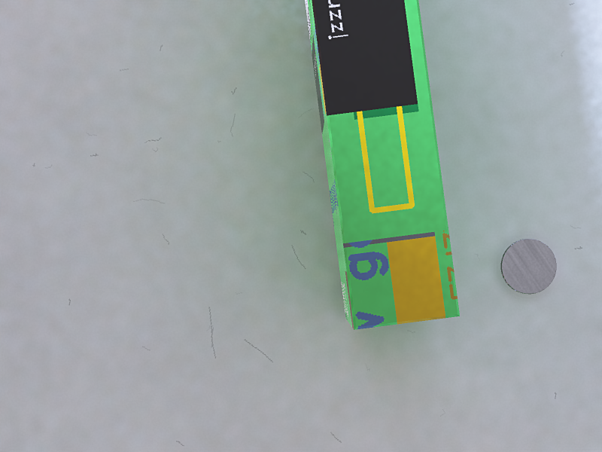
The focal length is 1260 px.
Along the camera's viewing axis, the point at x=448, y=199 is 518 millimeters out.
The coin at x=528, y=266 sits 516 millimeters from the camera.
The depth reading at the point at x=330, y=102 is 436 millimeters.
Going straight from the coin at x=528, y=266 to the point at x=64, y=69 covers 207 millimeters.
